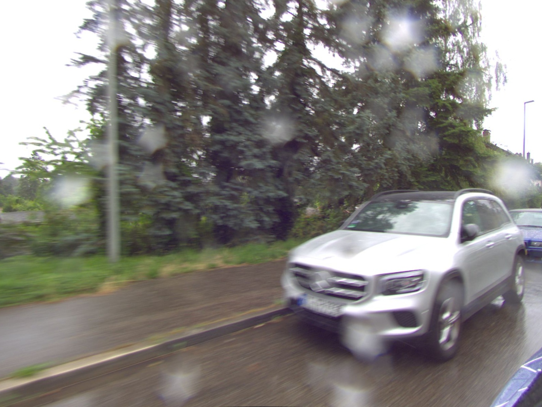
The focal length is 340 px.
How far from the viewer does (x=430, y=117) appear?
14069 mm

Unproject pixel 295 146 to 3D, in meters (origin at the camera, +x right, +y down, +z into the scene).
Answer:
(0.78, -1.74, 10.66)

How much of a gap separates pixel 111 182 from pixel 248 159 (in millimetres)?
3131

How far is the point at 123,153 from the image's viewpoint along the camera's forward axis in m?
7.05

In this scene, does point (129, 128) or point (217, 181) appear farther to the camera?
point (217, 181)

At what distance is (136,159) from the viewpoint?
7.23 m

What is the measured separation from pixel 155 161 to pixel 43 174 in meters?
10.4

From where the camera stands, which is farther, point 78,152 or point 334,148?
point 334,148

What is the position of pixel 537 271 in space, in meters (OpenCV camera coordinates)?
(5.76, 1.42, 7.46)

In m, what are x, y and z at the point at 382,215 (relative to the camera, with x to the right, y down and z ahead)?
(1.83, 0.19, 5.60)

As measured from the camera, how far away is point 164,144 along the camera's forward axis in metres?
7.49

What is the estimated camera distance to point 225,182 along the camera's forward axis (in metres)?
9.28

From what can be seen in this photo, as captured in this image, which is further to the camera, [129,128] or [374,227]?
[129,128]

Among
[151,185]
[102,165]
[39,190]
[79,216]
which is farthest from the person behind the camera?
[39,190]

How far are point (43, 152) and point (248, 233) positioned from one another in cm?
1154

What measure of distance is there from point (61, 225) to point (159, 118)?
4345 millimetres

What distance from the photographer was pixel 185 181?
313 inches

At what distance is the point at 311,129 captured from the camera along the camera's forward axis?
31.1 feet

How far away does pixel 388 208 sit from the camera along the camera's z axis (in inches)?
181

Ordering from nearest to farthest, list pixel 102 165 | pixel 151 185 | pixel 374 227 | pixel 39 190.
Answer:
pixel 374 227, pixel 151 185, pixel 102 165, pixel 39 190

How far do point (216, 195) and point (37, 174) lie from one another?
10.3 meters

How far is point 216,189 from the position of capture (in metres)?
7.97

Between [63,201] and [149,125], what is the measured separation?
5300 mm
